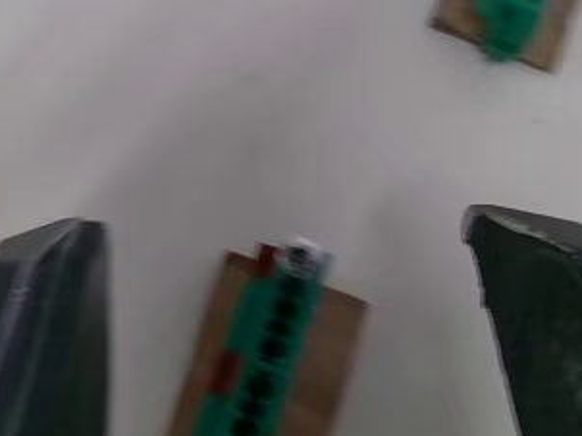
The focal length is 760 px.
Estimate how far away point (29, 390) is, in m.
0.06
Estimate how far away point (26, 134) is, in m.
0.15
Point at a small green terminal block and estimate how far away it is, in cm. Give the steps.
Pixel: (251, 384)
Endpoints: (215, 372), (288, 396)
Span in the image = √((288 - 215)² + (396 - 372)²) = 77 px
True span ≈ 1.2 cm
Distance = focal length × true span / span in the image = 760 × 1.2 / 77 = 11.8 cm
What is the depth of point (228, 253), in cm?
13.4
